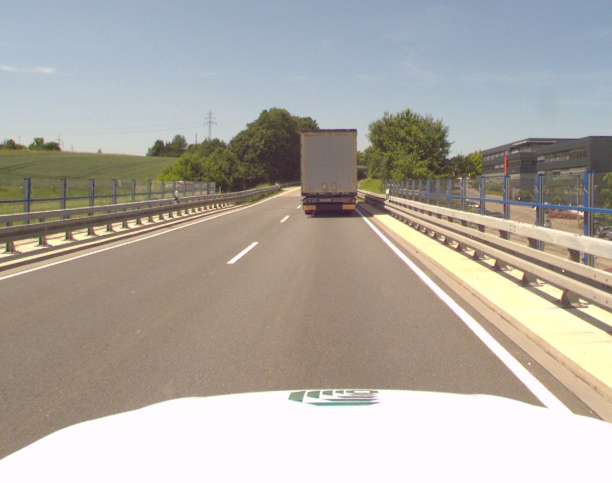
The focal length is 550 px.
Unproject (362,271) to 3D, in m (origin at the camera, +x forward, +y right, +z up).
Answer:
(9.64, 1.00, -0.49)

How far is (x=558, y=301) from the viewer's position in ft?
21.0

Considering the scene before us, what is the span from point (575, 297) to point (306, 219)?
1787 cm

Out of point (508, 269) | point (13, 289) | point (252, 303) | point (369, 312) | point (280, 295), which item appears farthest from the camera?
point (508, 269)

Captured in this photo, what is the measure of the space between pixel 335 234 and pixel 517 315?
10.9 m

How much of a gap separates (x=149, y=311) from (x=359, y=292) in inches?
111

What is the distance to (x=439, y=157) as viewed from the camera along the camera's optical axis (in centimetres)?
5385

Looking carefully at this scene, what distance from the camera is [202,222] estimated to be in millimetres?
22968

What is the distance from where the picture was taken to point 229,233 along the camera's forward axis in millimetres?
17617

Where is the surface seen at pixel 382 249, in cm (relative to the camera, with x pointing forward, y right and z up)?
(1289, 178, -16)

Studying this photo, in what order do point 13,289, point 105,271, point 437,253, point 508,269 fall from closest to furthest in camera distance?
point 13,289
point 508,269
point 105,271
point 437,253

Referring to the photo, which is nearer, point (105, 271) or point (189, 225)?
point (105, 271)

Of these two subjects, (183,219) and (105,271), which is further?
(183,219)

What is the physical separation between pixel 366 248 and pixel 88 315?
753 centimetres

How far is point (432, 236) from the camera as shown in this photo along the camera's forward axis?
1446 cm

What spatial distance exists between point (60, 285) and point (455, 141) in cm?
5345

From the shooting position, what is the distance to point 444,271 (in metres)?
9.40

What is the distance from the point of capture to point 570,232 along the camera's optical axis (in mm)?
6282

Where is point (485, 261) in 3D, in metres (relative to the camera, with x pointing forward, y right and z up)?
(9.84, 3.21, -0.33)

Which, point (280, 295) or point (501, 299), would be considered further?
point (280, 295)

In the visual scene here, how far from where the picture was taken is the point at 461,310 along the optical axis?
6.52 meters

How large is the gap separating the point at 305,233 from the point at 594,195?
10.1 metres

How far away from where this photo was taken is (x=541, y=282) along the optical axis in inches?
298
